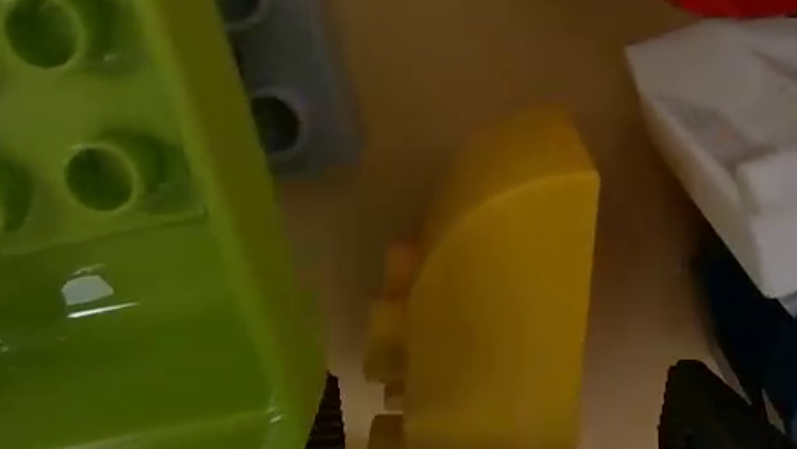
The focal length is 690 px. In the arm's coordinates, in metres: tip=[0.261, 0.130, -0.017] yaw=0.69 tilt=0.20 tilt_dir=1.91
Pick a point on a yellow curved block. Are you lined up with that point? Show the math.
Yellow curved block: pixel (507, 344)
Spot straight below the gripper: (505, 404)
Gap right in the image: about -0.001 m
Gap up in the image: about 0.016 m
Image right, in the arm's axes = (cos(yaw), sin(yaw)) = (cos(0.69), sin(0.69)) = (0.771, 0.637)
Image up, in the arm's axes = (-sin(yaw), cos(yaw)) = (-0.637, 0.771)
Move = gap right * image right + gap up * image up = -0.001 * (0.771, 0.637) + 0.016 * (-0.637, 0.771) = (-0.011, 0.012) m
New position = tip + move = (0.261, 0.130) + (-0.011, 0.012) = (0.250, 0.142) m
Distance to move = sqrt((-0.011)^2 + 0.012^2) = 0.016 m
Lined up (within 0.02 m)? 0.016 < 0.02, so yes
